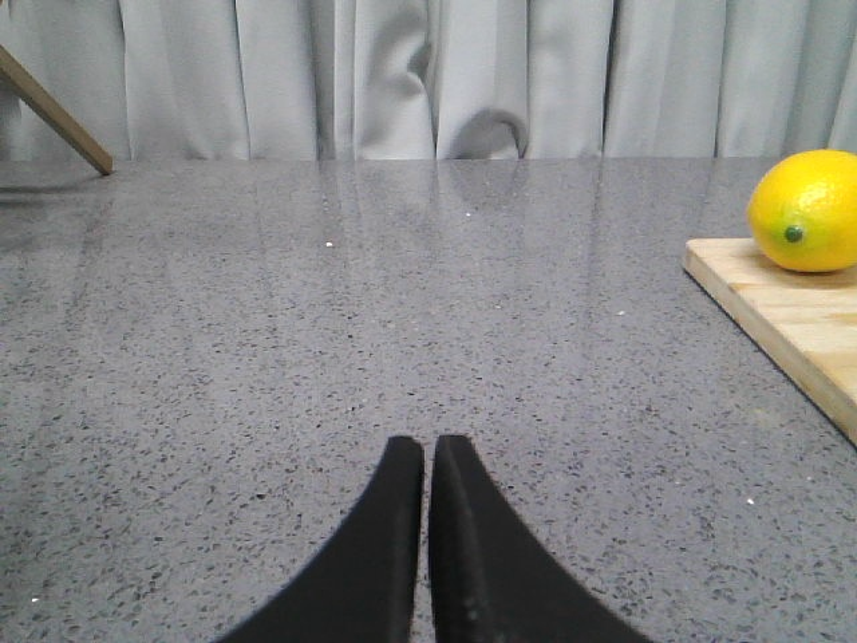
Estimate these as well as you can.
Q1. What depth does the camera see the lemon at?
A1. 33 centimetres.

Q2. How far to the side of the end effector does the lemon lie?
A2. 19 centimetres right.

